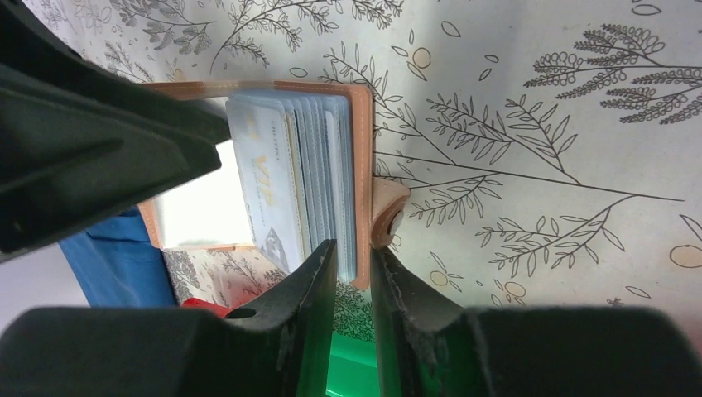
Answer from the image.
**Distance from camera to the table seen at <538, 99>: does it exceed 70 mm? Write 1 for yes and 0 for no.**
1

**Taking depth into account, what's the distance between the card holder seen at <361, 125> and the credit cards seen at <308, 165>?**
32 mm

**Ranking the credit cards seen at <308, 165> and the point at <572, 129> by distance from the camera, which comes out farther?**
The credit cards seen at <308, 165>

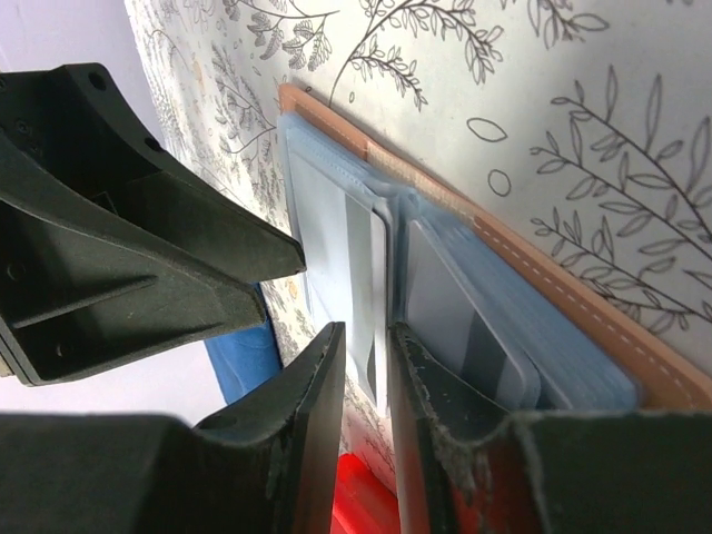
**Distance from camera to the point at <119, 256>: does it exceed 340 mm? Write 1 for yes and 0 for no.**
0

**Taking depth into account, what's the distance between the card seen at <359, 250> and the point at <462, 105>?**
53 mm

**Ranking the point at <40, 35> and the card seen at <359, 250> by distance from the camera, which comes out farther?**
The point at <40, 35>

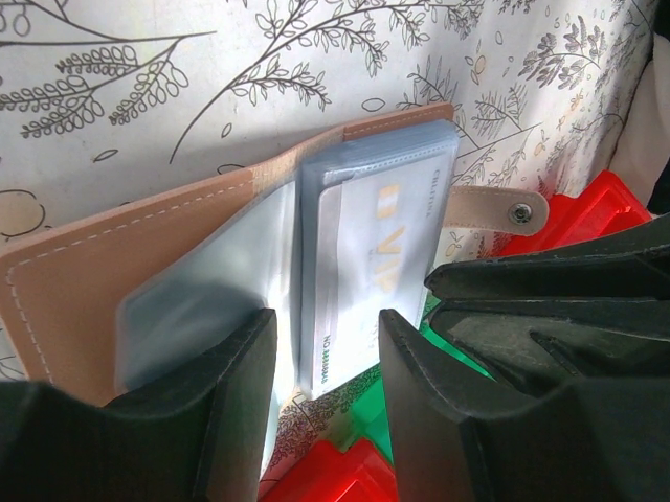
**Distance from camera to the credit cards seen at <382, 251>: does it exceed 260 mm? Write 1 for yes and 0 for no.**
0

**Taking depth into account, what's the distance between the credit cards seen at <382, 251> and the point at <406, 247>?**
12 mm

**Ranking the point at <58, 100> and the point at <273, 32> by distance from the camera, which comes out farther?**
The point at <273, 32>

